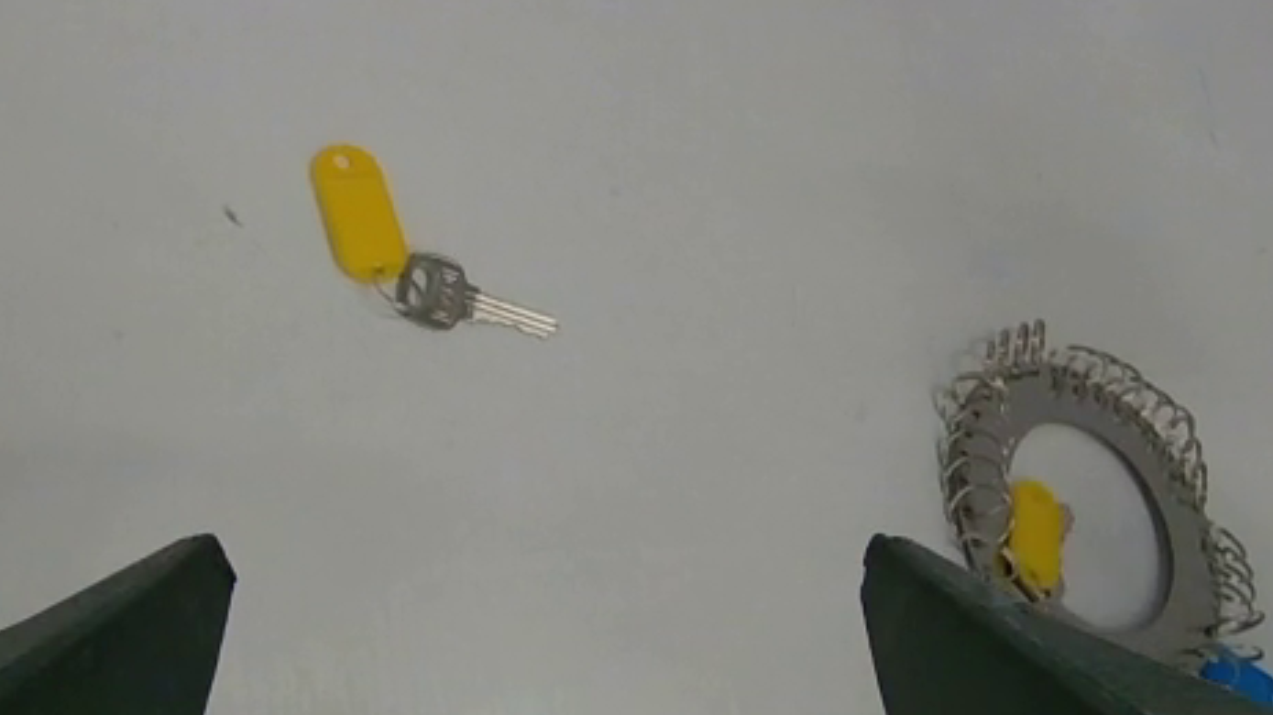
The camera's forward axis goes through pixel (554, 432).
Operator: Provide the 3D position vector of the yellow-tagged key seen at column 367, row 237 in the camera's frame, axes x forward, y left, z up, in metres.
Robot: (0.327, 0.057, 0.059)
